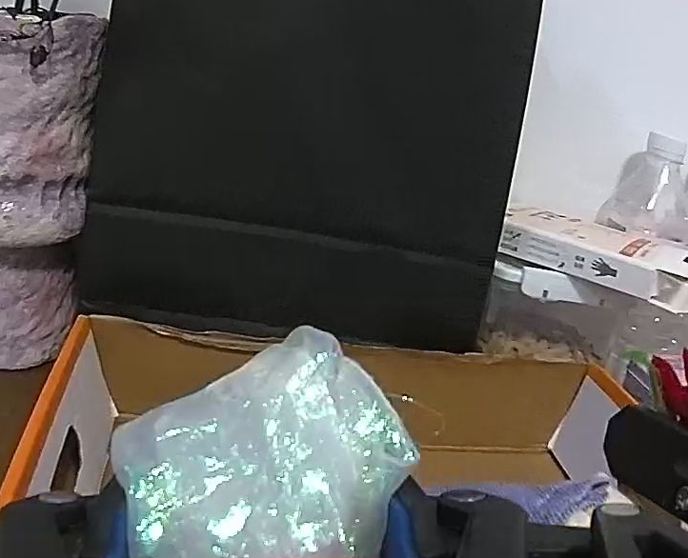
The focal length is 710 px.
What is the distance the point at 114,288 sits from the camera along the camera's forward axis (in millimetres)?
431

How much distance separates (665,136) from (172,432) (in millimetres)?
492

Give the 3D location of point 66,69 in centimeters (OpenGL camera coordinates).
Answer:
(-16.8, 13.0, -39.9)

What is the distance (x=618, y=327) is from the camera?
1.533 feet

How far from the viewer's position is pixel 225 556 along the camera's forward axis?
0.359 feet

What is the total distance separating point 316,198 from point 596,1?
0.285 meters

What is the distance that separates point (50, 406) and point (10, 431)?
0.380 feet

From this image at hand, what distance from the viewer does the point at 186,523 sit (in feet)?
0.365

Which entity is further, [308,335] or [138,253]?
[138,253]

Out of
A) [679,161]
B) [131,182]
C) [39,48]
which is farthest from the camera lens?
[679,161]

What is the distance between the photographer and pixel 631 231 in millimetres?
502

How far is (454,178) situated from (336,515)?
0.328 metres

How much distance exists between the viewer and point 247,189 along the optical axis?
1.384 feet

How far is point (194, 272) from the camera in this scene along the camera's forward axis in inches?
17.03

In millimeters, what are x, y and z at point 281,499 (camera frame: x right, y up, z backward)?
(-10, -37, -115)

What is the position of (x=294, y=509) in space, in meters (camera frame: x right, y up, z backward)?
(-0.008, -0.039, -0.115)

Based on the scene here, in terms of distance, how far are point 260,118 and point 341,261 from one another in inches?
3.91

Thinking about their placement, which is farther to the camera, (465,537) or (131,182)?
(131,182)

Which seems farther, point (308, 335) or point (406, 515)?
point (308, 335)

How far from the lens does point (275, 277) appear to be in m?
0.437

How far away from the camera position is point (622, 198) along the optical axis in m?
0.541

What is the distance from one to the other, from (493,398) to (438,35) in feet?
0.749

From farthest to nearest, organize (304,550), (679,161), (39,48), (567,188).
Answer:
(567,188) > (679,161) > (39,48) > (304,550)
